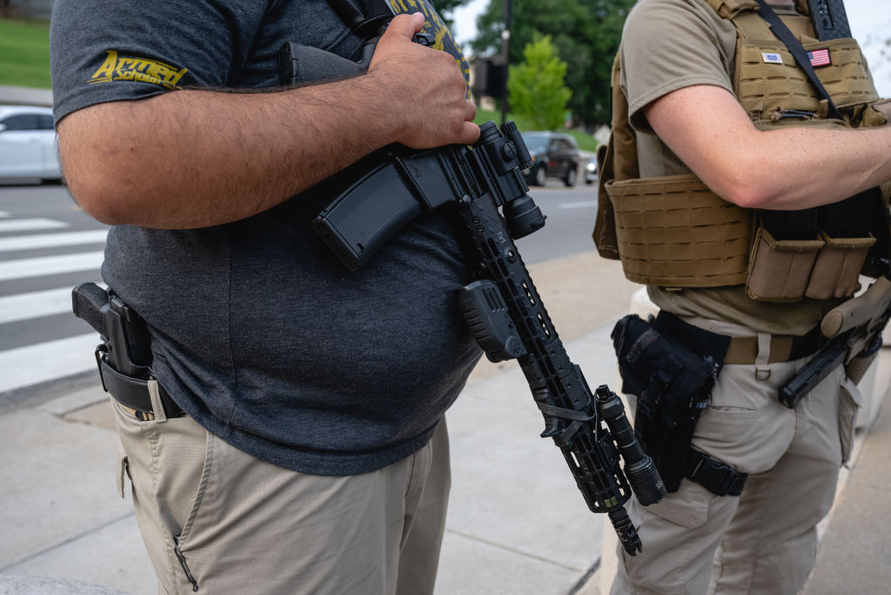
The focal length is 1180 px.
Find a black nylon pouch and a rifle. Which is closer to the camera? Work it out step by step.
Black nylon pouch: pixel (666, 383), depth: about 163.9 cm
Rifle: pixel (502, 296), depth: about 134.4 cm
Comparison: 134.4 < 163.9
Closer to the camera: rifle
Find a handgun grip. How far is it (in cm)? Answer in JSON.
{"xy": [90, 305], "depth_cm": 130.8}
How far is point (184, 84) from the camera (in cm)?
112.9
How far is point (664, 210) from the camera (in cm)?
163.6
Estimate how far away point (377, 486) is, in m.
1.295
